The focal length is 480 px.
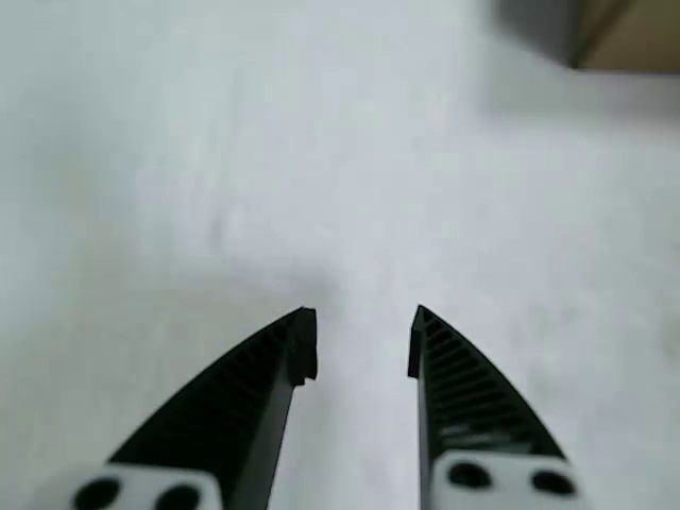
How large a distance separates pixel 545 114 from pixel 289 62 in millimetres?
99

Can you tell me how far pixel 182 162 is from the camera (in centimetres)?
18.4

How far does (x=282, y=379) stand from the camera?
110 mm

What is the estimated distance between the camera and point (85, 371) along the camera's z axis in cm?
16.9

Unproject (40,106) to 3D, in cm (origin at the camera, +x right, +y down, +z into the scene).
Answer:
(-12.2, -6.0, 19.6)

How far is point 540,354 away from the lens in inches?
6.17

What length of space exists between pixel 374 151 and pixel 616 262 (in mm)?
91

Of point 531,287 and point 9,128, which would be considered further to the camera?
point 9,128

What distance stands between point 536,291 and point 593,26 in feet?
0.312

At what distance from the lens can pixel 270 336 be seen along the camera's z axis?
0.395 ft

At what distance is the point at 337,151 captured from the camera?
0.589 ft

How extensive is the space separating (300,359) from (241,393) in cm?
2.7

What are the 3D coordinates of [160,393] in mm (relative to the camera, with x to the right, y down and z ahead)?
(-61, 48, 165)

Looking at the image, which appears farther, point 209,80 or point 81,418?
point 209,80

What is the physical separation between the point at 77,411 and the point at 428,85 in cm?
17.3

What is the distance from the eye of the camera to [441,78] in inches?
7.21

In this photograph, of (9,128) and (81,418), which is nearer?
(81,418)

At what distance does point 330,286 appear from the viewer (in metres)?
0.168

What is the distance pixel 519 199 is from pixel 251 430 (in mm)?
125

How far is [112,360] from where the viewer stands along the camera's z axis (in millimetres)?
169

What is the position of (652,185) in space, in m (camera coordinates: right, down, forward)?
(0.108, -0.024, 0.166)
